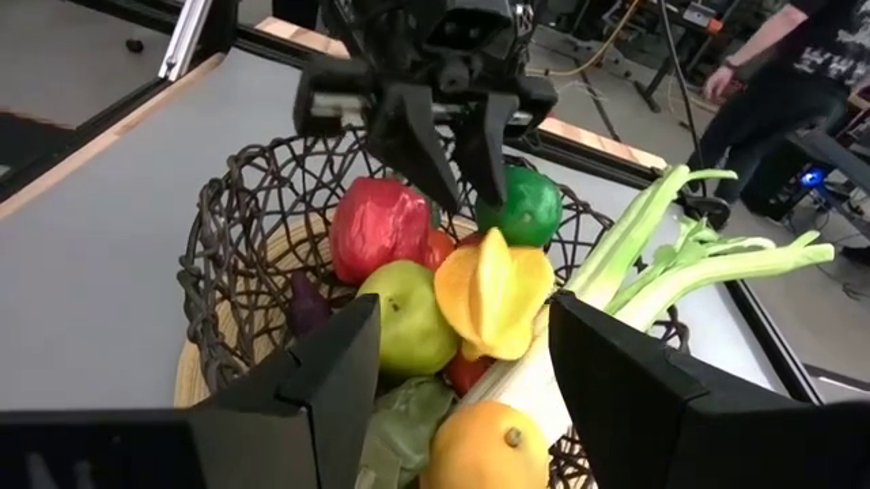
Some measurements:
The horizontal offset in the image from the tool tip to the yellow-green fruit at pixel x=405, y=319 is 1.0 inches left.
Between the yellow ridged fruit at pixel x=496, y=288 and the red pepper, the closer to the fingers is the yellow ridged fruit.
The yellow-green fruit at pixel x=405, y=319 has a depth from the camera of 10.3 inches.
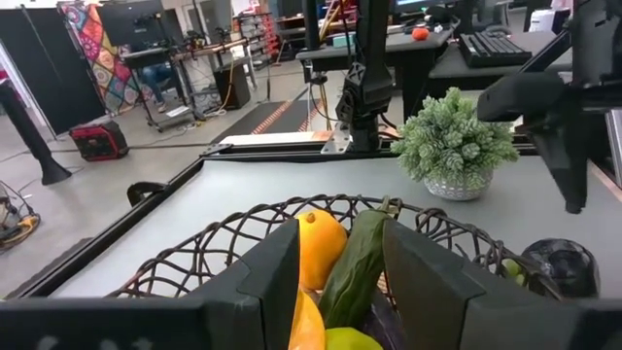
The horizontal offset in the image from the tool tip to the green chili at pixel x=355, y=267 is 0.9 inches right.
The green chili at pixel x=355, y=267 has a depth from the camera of 9.6 inches.
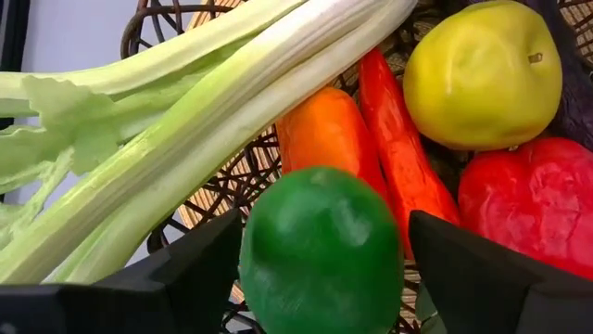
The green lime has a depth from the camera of 3.9 inches.
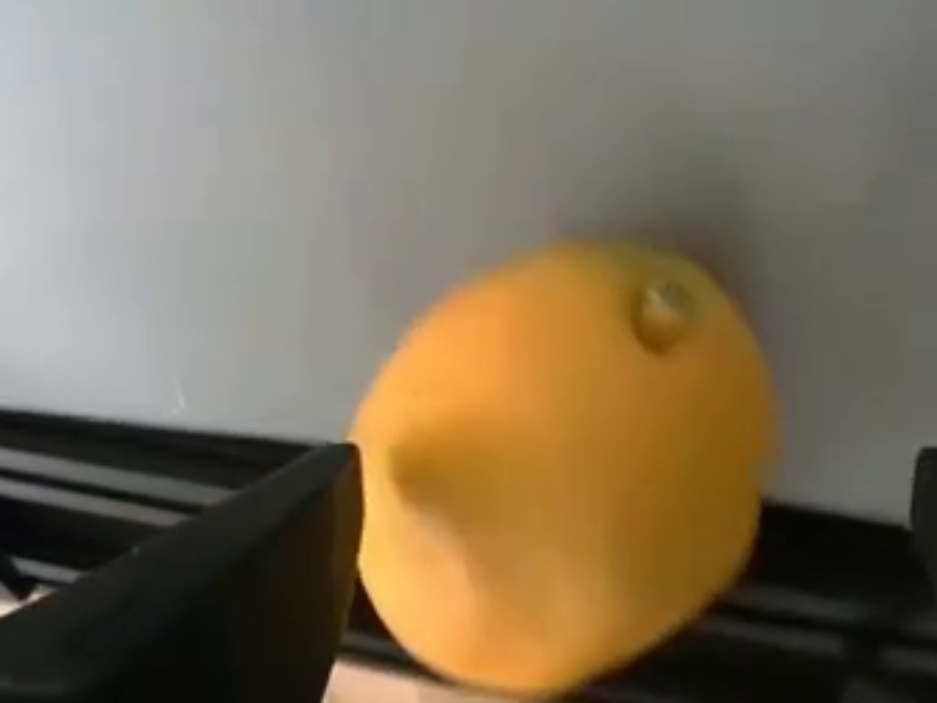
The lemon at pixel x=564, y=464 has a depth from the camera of 4.2 inches.
